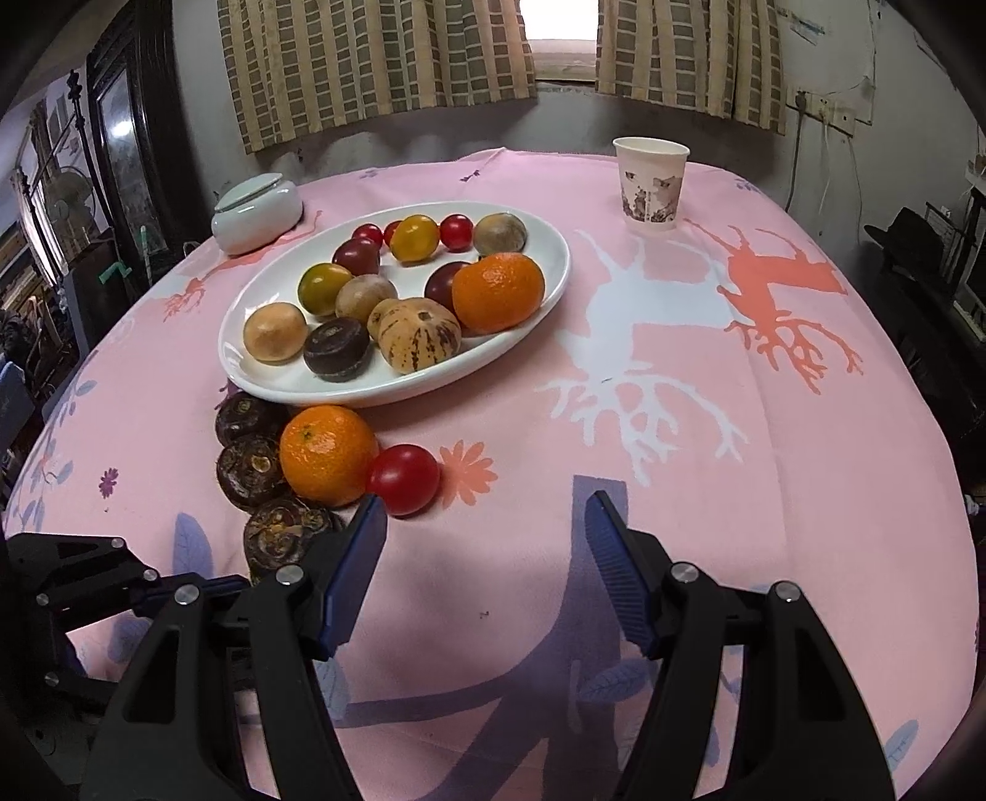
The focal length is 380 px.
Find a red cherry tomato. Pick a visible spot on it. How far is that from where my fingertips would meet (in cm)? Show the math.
Where the fingertips would meet: pixel (491, 507), depth ≈ 12.9 cm
Red cherry tomato: pixel (405, 474), depth ≈ 14.7 cm
Ahead = object depth - fingertip depth = 14.7 - 12.9 = 1.8 cm
Right of the fingertips ≈ -3.4 cm
Down from the fingertips ≈ -0.8 cm
Straight-line distance = sqrt(ahead^2 + right^2 + down^2) = sqrt(1.8^2 + (-3.4)^2 + (-0.8)^2) = 3.9 cm
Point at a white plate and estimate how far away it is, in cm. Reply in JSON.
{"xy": [553, 254], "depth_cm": 24.8}
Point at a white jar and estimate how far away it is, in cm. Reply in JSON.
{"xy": [262, 207], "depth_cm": 37.9}
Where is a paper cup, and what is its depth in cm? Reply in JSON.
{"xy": [652, 165], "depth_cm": 25.6}
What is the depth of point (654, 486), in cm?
15.1
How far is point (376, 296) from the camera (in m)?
0.219
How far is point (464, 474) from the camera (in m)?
0.168
